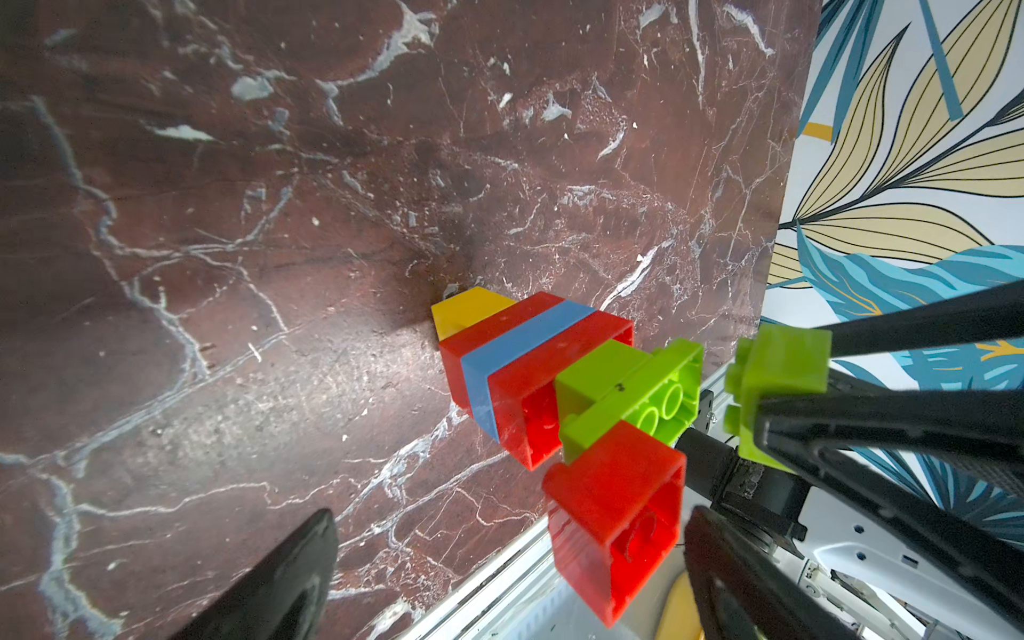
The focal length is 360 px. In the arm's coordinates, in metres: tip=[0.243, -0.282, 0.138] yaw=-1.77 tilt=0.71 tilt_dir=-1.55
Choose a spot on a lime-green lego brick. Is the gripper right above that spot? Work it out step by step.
Lime-green lego brick: at (780, 365)
Going straight down, the gripper lands at: (357, 362)
Error right in the image ~ 0.076 m
Error up in the image ~ 0.033 m
Image right, in the arm's axes = (cos(yaw), sin(yaw)) = (cos(-1.77), sin(-1.77)) = (-0.198, -0.980)
Image up, in the arm's axes = (-sin(yaw), cos(yaw)) = (0.980, -0.198)
Move = error right * image right + error up * image up = 0.076 * (-0.198, -0.980) + 0.033 * (0.980, -0.198) = (0.017, -0.081) m
Target = tip + move = (0.243, -0.282) + (0.017, -0.081) = (0.260, -0.363) m
Length of the move = sqrt(0.017**2 + (-0.081)**2) = 0.083 m
Lined up (within 0.02 m)? 0.083 >= 0.02, so no
